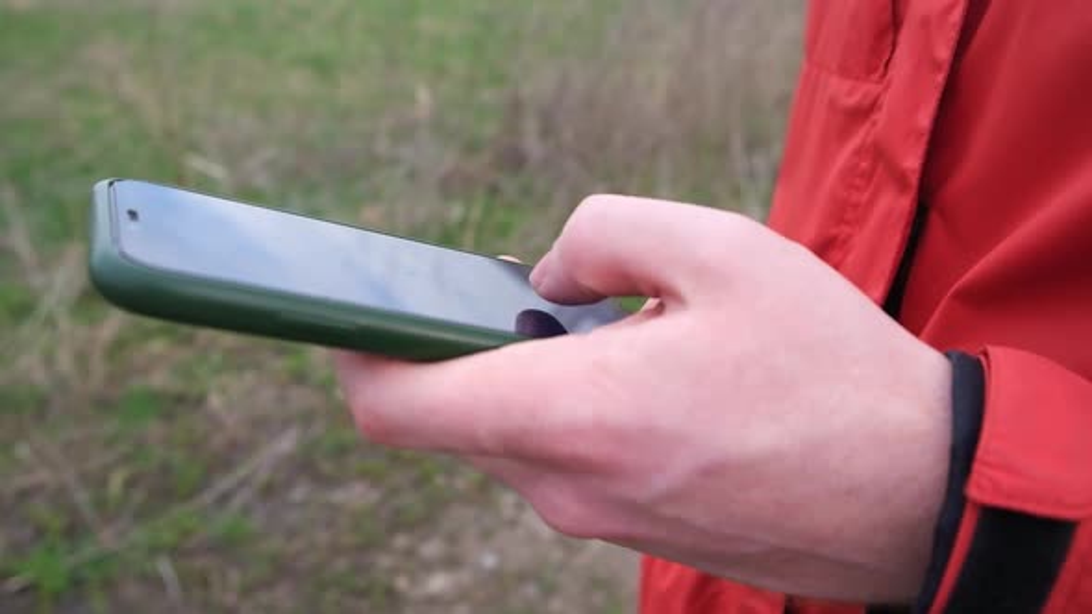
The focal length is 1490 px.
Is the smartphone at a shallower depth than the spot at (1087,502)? no
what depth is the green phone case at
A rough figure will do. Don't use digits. thirty-six centimetres
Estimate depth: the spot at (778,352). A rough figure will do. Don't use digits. thirty-three centimetres
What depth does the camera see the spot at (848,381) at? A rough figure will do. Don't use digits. thirty-three centimetres
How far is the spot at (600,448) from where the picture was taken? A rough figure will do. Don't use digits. thirty-four centimetres
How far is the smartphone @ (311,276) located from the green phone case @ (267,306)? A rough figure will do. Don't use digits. two centimetres
